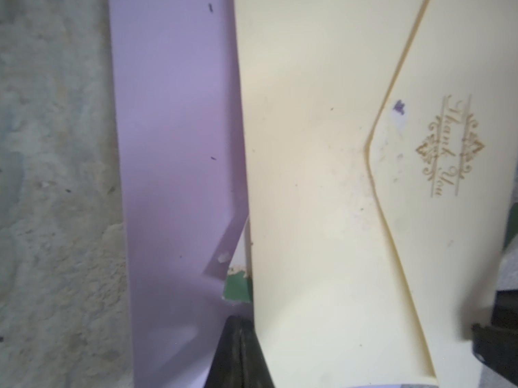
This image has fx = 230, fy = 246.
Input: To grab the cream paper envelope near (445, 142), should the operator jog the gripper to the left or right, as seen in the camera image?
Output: right
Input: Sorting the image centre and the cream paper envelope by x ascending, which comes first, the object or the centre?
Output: the centre
